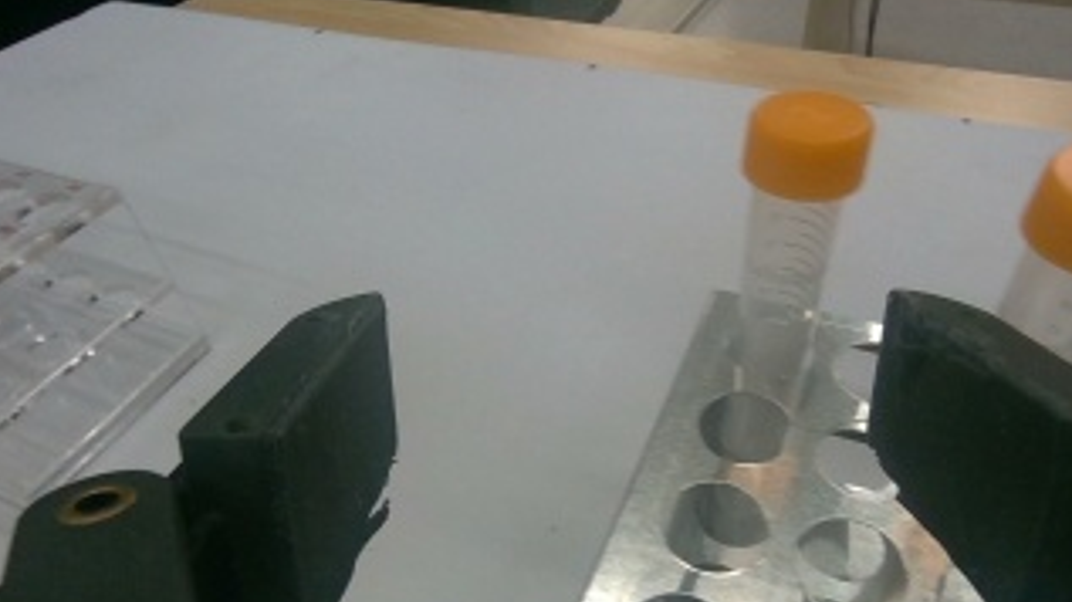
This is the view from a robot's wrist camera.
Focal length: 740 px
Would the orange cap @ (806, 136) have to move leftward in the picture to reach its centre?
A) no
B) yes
B)
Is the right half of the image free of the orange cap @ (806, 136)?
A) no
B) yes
A)
